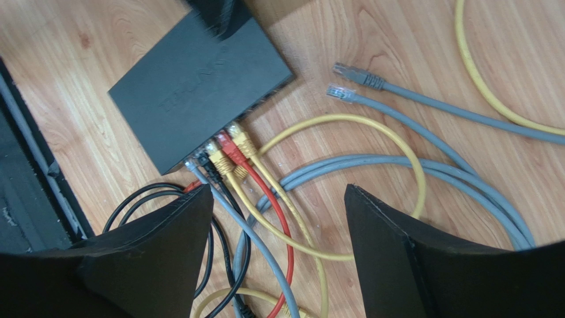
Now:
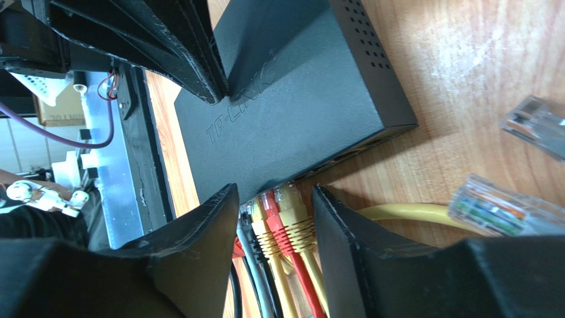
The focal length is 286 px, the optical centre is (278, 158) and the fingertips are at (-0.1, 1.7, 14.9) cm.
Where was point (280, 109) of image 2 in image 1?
[232, 76]
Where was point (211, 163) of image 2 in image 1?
[166, 125]
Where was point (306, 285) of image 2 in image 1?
[257, 178]
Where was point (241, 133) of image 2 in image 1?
[199, 96]
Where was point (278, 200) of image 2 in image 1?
[231, 131]
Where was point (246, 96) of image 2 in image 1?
[203, 74]
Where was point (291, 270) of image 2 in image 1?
[245, 172]
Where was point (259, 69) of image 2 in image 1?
[211, 56]
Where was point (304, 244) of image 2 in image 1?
[252, 152]
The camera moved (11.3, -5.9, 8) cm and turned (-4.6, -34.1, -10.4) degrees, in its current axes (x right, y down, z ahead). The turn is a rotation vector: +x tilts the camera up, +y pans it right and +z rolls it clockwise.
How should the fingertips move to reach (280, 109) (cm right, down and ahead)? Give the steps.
Same point in image 1: (232, 76)
Lens distortion: small
Corrected for the turn = (232, 76) rotated by (4.6, 34.1, 10.4) degrees = (433, 49)
Shift in x = 433 - 280 = 153 px
Pixels from centre = 433 - 278 = 155 px
Depth = (focal length * move right - pixels from centre * move ahead) / shift = (286 * 11.3 - 155 * 8) / 153 = (3231.8 - 1240) / 153 = 1991.8 / 153 = 13.0 cm
Right of the camera = (x - centre x) * depth / focal length = (280 - 278) * 13.0 / 286 = 0.1 cm
Down from the camera = (y - centre y) * depth / focal length = (109 - 158) * 13.0 / 286 = -2.2 cm
Offset = (right, down, depth) - fingertips = (0.1, -2.2, 13.0) - (-0.1, 1.7, 14.9) = (0.2, -3.9, -1.9) cm
Would closing now pinch that exact spot? no
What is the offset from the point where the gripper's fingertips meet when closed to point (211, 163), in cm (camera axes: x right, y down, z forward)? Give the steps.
Same point in image 1: (166, 125)
Lens distortion: small
Corrected for the turn = (166, 125) rotated by (4.6, 34.1, 10.4) degrees = (351, 99)
Shift in x = 351 - 211 = 140 px
Pixels from centre = 351 - 278 = 73 px
Depth = (focal length * move right - pixels from centre * move ahead) / shift = (286 * 11.3 - 73 * 8) / 140 = (3231.8 - 584) / 140 = 2647.8 / 140 = 18.9 cm
Right of the camera = (x - centre x) * depth / focal length = (211 - 278) * 18.9 / 286 = -4.4 cm
Down from the camera = (y - centre y) * depth / focal length = (163 - 158) * 18.9 / 286 = 0.3 cm
Offset = (right, down, depth) - fingertips = (-4.4, 0.3, 18.9) - (-0.1, 1.7, 14.9) = (-4.3, -1.4, 4.0) cm
Would closing now pinch that exact spot? no
